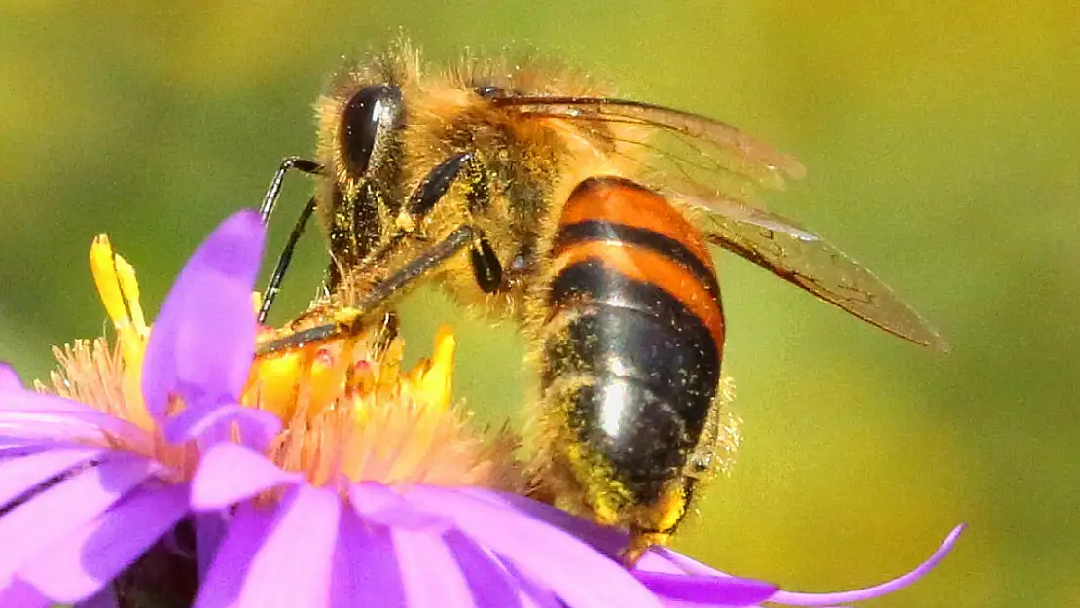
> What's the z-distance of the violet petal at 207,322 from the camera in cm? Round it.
4 centimeters.
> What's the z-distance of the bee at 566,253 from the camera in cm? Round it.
5 centimeters.
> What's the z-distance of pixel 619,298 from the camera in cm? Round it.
5 centimeters.
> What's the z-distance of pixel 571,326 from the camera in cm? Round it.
5 centimeters.
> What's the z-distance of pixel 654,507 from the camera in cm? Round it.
4 centimeters.
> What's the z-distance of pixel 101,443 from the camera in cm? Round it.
4 centimeters.
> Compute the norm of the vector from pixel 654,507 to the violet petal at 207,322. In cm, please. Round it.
1 centimeter.
